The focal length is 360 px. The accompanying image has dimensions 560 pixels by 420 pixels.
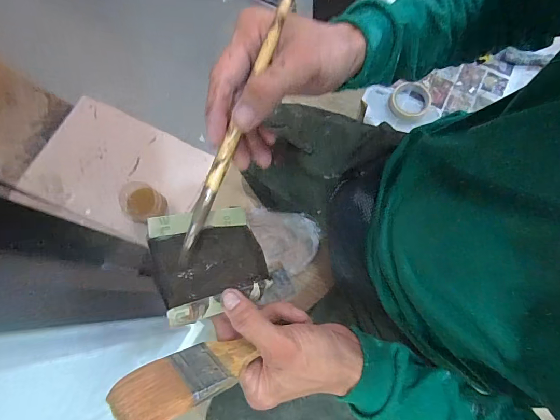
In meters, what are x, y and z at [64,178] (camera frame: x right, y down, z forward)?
(-0.496, -0.072, 0.869)

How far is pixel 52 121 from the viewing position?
926 millimetres

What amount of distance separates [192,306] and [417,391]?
19.7 centimetres

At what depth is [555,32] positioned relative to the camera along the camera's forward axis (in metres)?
0.33

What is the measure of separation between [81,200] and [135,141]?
0.18 metres

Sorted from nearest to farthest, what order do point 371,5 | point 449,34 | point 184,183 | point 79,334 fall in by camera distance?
point 371,5 < point 449,34 < point 79,334 < point 184,183

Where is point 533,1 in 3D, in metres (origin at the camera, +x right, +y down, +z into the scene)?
(0.230, -0.189, 0.319)

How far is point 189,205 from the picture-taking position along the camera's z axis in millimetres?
863

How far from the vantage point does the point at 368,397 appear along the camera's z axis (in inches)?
11.53

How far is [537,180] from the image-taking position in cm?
36.0

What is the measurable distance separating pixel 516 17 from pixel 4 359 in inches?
20.78

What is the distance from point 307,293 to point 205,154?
1.360ft

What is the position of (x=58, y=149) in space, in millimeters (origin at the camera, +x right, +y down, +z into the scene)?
(-520, -142, 887)

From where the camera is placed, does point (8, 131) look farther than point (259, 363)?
Yes

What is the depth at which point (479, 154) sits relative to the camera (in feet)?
1.29

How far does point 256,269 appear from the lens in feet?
1.06

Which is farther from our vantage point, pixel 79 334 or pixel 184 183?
pixel 184 183

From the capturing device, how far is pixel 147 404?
0.23 metres

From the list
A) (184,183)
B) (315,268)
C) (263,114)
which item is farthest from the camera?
(184,183)

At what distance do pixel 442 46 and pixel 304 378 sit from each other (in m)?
0.32

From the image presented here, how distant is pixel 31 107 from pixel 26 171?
172 millimetres

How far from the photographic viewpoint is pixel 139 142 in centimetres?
91.0
